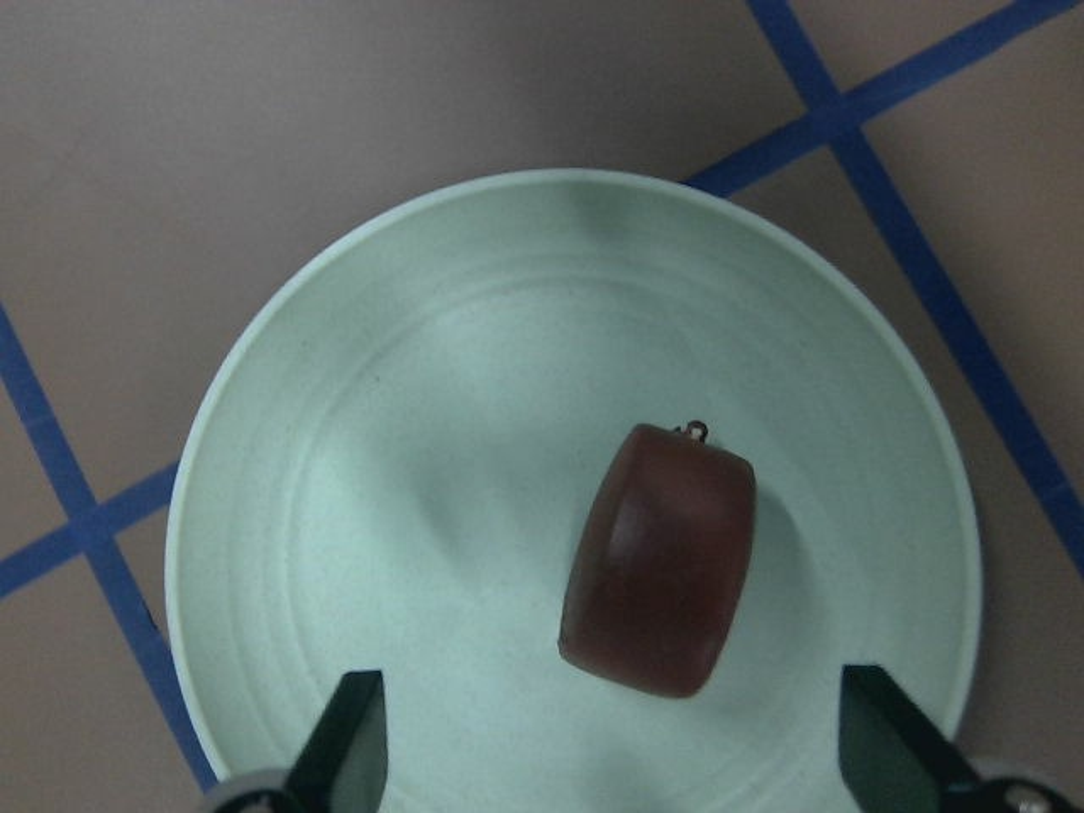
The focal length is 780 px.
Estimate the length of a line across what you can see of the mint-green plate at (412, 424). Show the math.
True size ≈ 19.4 cm
Opposite edges: (176, 491), (967, 491)
Size in pixels = 967 − 176 = 791 px
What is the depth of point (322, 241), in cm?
22.4
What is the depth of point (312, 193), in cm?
22.4
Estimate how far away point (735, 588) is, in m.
0.178
